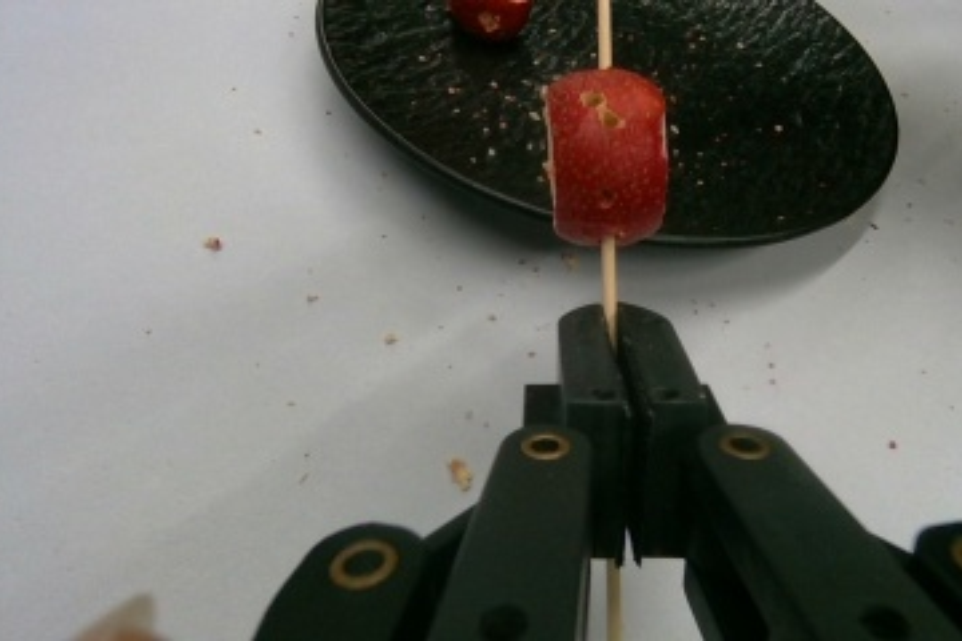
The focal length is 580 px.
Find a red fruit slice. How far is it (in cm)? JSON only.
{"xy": [605, 156], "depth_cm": 9.1}
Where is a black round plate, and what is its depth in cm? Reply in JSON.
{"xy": [784, 121], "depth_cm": 21.3}
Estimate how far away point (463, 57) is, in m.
0.205
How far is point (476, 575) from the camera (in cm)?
5.2
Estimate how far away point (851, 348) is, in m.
0.171
